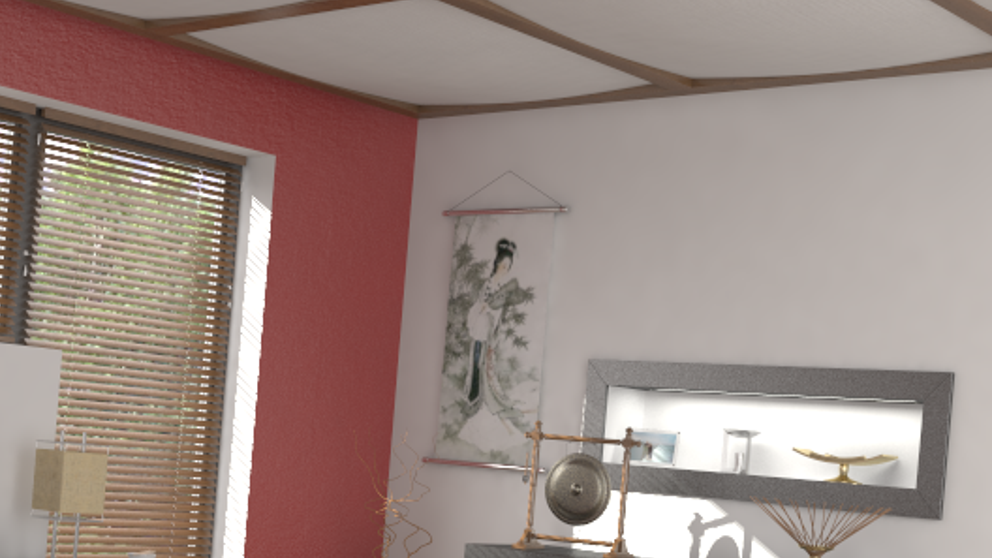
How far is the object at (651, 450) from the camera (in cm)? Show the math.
Endpoints: (629, 452), (675, 452)
Real size ≈ 18.4 cm
Size in pixels = 675 - 629 = 46 px
Focal length ≈ 1670 px
Depth = focal length × real size / size in pixels = 1670 × 18.4 / 46 = 668.0 cm
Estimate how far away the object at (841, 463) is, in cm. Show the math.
Endpoints: (795, 451), (897, 459)
Real size ≈ 37.7 cm
Size in pixels = √((897 - 795)² + (459 - 451)²) = 102 px
Depth = focal length × real size / size in pixels = 1670 × 37.7 / 102 = 617.2 cm
